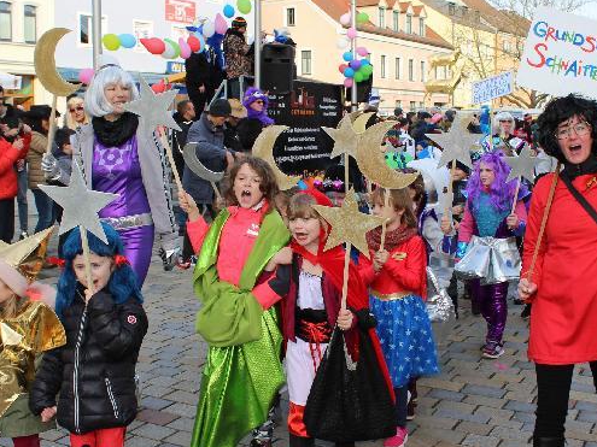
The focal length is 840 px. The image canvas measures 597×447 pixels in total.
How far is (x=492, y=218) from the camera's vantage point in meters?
6.71

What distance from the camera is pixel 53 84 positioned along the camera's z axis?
536 centimetres

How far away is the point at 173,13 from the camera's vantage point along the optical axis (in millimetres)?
42978

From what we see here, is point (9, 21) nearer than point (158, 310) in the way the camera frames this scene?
No

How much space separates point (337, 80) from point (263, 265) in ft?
160

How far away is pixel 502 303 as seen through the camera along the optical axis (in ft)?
21.4

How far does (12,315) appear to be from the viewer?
144 inches

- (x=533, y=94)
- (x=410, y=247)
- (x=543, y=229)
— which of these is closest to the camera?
(x=543, y=229)

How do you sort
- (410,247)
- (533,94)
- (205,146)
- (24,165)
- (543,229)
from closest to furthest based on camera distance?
(543,229)
(410,247)
(205,146)
(24,165)
(533,94)

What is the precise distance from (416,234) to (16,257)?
219 centimetres

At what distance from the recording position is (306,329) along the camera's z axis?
13.4 feet

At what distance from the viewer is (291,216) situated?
4025 millimetres

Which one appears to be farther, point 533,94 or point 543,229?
point 533,94

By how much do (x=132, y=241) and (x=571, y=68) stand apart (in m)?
2.76

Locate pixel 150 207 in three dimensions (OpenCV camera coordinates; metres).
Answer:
(-0.88, -0.09, 5.10)

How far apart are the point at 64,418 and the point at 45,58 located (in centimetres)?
266

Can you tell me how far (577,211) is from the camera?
139 inches

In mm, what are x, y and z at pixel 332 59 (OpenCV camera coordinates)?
(2067, -9940, 51410)

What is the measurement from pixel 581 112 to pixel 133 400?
90.1 inches

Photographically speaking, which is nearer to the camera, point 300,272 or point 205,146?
point 300,272

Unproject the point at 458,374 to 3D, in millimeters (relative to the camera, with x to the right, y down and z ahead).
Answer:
(1173, 1104, 6079)

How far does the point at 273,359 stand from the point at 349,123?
1248mm

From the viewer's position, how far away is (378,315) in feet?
15.7
